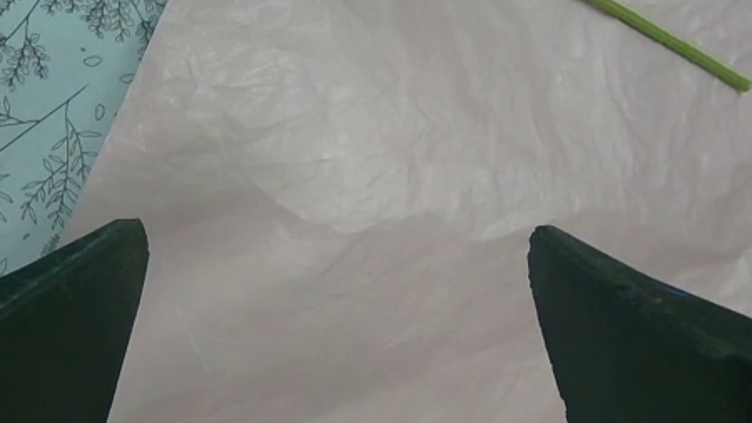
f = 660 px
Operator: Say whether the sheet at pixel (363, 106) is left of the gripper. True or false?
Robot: False
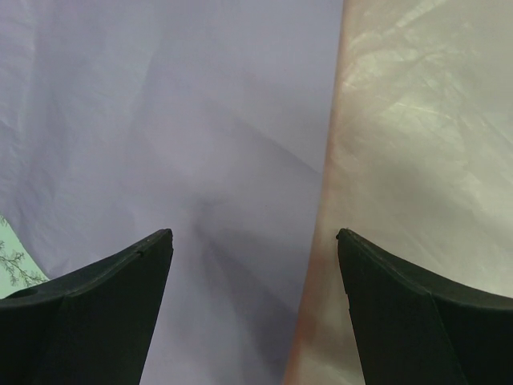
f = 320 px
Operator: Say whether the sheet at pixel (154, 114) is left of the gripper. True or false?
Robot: True
